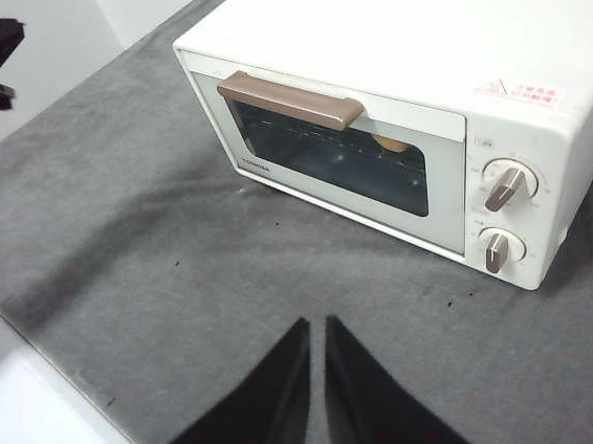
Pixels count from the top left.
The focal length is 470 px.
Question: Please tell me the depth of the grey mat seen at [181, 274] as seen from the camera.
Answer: Approx. 0.535 m.

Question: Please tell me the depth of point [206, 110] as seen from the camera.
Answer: Approx. 0.519 m.

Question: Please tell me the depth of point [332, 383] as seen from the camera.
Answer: Approx. 0.102 m.

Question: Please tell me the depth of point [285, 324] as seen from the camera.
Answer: Approx. 0.463 m.

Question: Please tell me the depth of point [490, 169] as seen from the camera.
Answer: Approx. 0.319 m.

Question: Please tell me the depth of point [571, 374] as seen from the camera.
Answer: Approx. 0.369 m.

